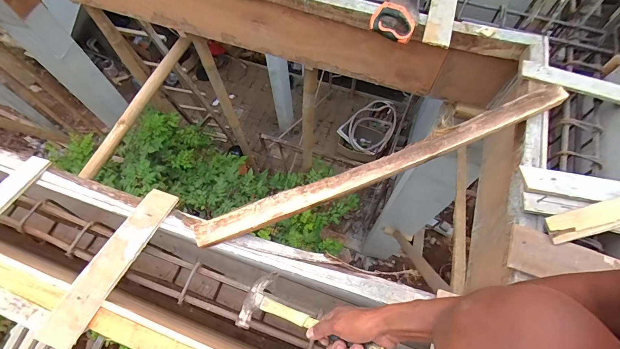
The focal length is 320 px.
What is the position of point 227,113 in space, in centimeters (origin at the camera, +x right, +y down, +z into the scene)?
(-53.7, -39.4, 209.4)

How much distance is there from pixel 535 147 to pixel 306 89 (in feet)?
3.40

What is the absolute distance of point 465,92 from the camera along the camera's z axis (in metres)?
1.25

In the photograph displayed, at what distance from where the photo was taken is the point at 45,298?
0.61 m

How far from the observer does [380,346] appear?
1.568 ft

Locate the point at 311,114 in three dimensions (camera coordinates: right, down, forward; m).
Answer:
(0.008, -0.331, 1.785)

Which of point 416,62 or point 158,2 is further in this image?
point 158,2

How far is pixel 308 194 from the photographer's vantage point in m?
0.70

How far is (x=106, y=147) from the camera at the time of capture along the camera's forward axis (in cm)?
136.8

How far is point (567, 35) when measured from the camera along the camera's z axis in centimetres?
100.9

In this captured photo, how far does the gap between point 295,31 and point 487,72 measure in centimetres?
68.2

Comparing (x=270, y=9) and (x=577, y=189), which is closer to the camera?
(x=577, y=189)

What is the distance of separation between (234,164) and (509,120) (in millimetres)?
1765

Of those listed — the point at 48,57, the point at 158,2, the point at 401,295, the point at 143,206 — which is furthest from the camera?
the point at 48,57

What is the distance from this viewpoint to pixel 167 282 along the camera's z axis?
3.014 feet

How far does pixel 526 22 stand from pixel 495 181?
51.7 centimetres

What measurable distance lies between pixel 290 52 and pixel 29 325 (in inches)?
44.54

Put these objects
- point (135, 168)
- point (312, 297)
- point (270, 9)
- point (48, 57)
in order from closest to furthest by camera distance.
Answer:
1. point (312, 297)
2. point (270, 9)
3. point (135, 168)
4. point (48, 57)

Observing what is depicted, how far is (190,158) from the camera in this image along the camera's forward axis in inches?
81.43

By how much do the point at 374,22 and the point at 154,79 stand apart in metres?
1.10

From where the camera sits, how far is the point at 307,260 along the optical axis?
69.0cm

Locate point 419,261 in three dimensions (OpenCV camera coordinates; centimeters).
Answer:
(62.2, 49.3, 183.3)

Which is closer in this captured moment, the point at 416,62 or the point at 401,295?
the point at 401,295
